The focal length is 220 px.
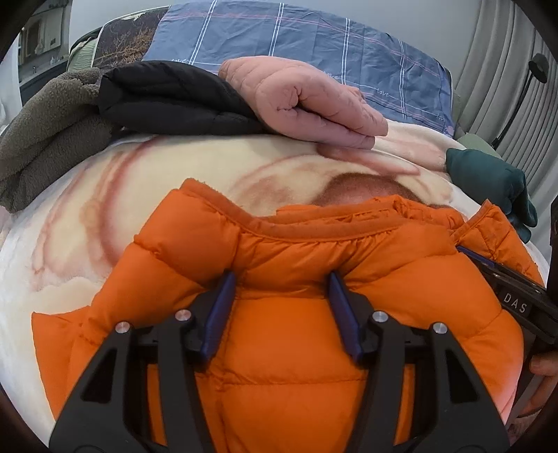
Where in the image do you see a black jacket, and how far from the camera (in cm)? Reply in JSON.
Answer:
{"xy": [174, 97], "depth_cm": 20.9}

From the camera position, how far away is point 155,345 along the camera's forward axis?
0.061 m

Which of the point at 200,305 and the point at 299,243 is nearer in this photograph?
the point at 200,305

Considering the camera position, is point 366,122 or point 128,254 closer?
point 128,254

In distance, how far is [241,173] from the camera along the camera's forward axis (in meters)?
0.198

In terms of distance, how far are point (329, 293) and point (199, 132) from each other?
0.744 ft

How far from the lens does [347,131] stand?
10.98 inches

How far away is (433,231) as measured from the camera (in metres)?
0.113

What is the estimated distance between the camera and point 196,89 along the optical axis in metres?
0.212

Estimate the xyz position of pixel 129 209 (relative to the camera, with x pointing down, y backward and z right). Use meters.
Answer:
(-0.010, -0.148, -0.125)

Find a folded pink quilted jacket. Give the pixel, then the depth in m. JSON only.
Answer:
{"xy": [307, 101], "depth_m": 0.223}

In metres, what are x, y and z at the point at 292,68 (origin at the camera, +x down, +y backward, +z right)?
(-0.184, -0.210, 0.016)

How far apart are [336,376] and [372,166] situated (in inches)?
9.64

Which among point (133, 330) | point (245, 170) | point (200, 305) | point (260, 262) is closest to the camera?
point (133, 330)

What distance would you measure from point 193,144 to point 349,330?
23.3cm

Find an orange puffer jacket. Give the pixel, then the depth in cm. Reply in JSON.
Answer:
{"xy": [296, 348], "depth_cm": 8.0}

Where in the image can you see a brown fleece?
[45, 132]

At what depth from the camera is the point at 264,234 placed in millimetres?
115

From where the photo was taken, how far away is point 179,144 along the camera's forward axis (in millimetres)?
219

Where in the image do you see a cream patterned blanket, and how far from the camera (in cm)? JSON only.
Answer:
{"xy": [104, 208], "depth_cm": 14.3}

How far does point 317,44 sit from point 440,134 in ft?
1.993

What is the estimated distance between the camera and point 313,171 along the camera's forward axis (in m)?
0.217

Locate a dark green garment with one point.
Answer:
(488, 181)
